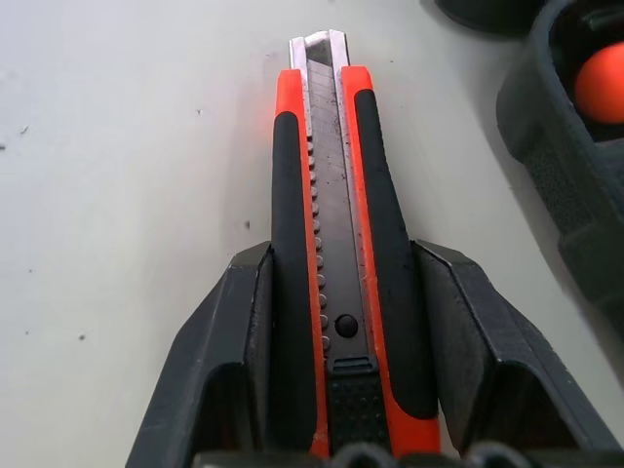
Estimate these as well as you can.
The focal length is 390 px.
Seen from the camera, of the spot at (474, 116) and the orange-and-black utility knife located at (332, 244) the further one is the spot at (474, 116).
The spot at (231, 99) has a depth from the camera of 13 centimetres.
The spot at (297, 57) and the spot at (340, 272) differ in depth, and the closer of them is the spot at (340, 272).
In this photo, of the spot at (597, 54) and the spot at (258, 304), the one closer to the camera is the spot at (258, 304).
